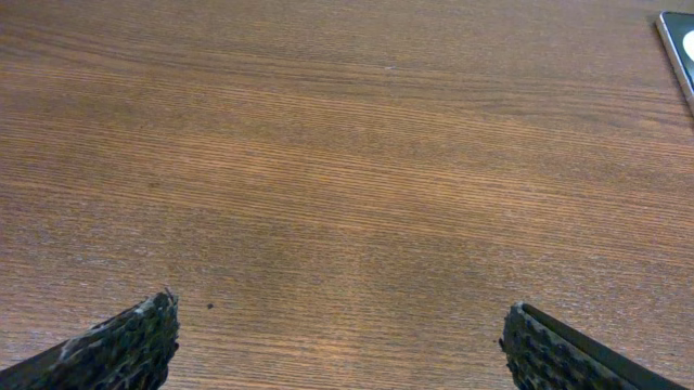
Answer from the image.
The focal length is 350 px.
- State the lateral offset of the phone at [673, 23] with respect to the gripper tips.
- 27.8 centimeters to the right
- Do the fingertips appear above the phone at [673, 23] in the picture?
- no
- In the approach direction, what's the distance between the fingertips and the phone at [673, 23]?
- approx. 26.2 centimeters
